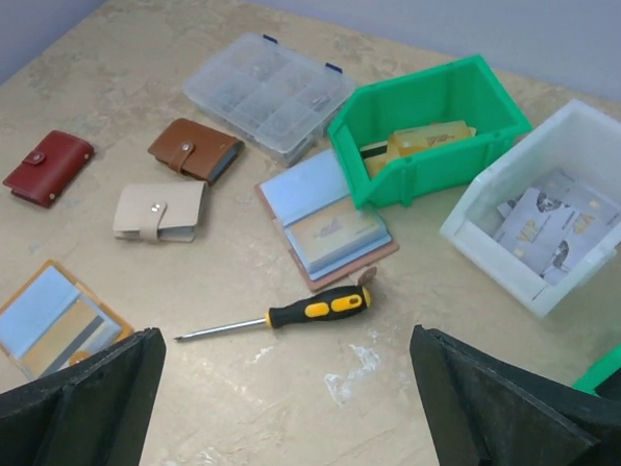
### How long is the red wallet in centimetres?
10.9

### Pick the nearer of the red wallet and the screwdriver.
screwdriver

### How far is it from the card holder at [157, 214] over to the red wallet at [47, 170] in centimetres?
19.8

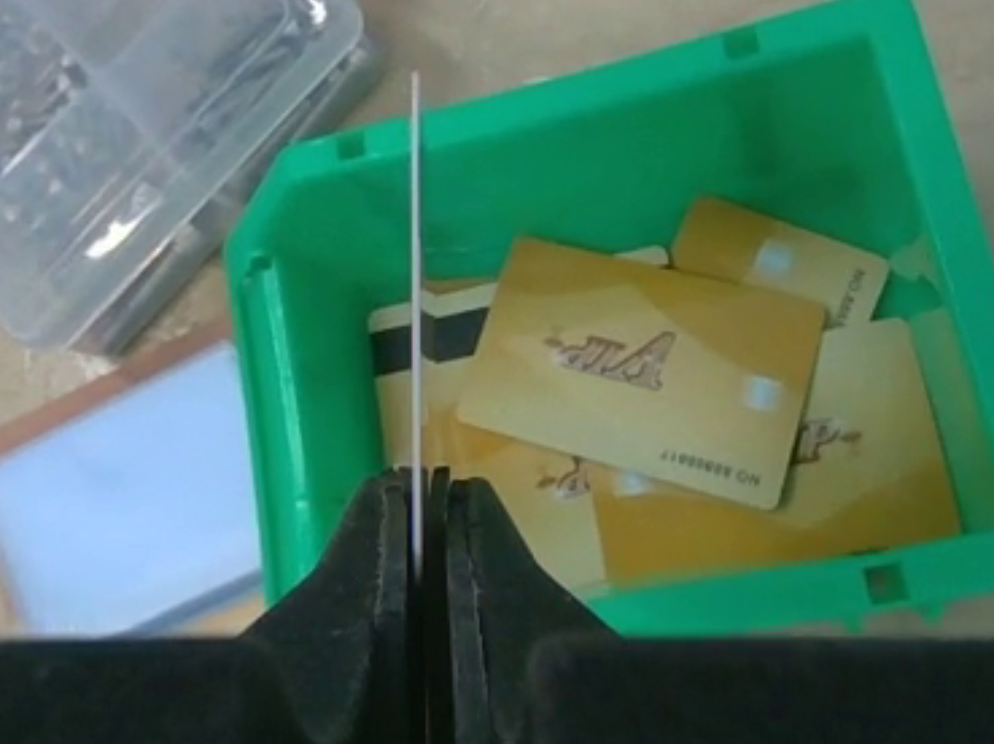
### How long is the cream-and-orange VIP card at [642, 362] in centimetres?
8.5

